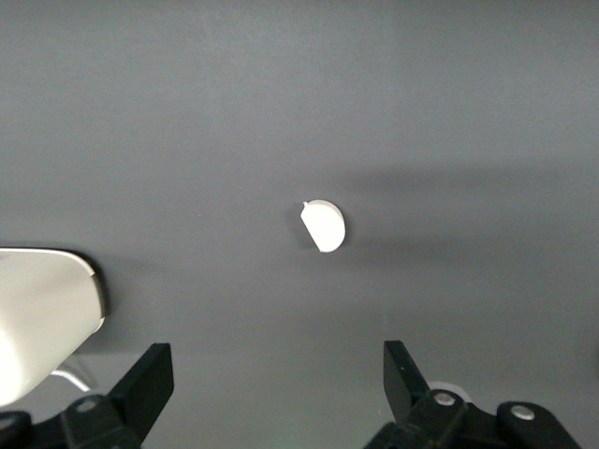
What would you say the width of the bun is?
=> It's about 0.048 metres across.
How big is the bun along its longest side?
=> Maybe 0.068 metres.
